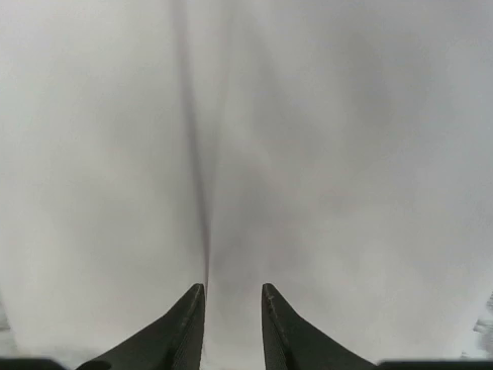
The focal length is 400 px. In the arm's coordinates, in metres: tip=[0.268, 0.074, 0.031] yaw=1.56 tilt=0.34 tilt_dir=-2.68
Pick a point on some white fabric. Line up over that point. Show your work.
White fabric: pixel (353, 148)
Spot straight below the gripper: (241, 255)
Gap right in the picture: about 0.038 m
Gap up in the picture: about 0.050 m
Picture right, in the arm's axes = (cos(yaw), sin(yaw)) = (cos(1.56), sin(1.56)) = (0.011, 1.000)
Picture up, in the arm's axes = (-sin(yaw), cos(yaw)) = (-1.000, 0.011)
Move = gap right * picture right + gap up * picture up = 0.038 * (0.011, 1.000) + 0.050 * (-1.000, 0.011) = (-0.050, 0.039) m
Goal = tip + move = (0.268, 0.074) + (-0.050, 0.039) = (0.218, 0.113) m
Length of the move = sqrt((-0.050)^2 + 0.039^2) = 0.063 m
Already lined up (within 0.02 m)? 0.063 >= 0.02, so no
